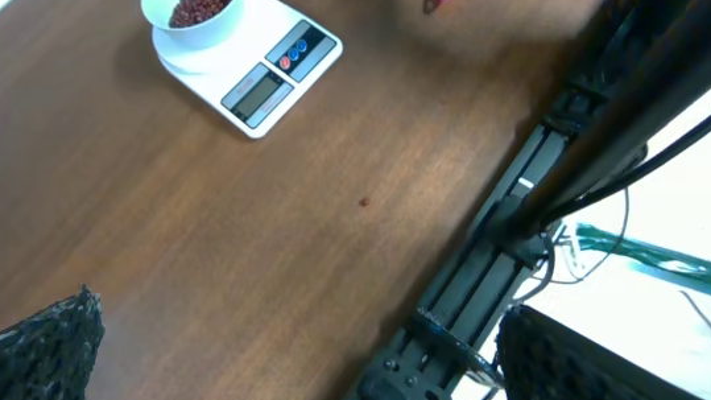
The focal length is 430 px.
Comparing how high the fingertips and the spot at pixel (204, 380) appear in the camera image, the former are higher.
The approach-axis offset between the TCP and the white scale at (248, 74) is 16in.
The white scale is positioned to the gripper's left.
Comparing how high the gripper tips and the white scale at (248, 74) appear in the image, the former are lower.
